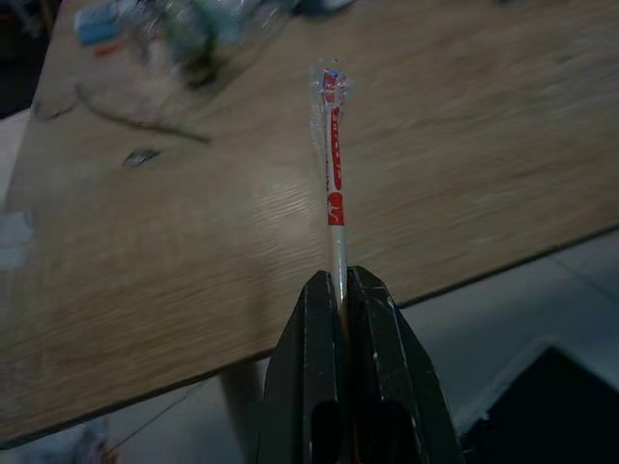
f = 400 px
The distance from the camera to point x=440, y=61 comes out to 355 mm.
The camera is separated from point x=89, y=304 by 236 mm.
Seen from the camera, point x=467, y=231 lies at a depth of 231 mm.
Seen from the camera, point x=151, y=261 lies at a depth of 250 mm.
The Euclidean distance from point x=402, y=223 to point x=467, y=231 measures 37 mm.
The depth of point x=402, y=223 is 241 mm.
Checking point x=31, y=273 against point x=256, y=33, the one with less depth is point x=31, y=273.
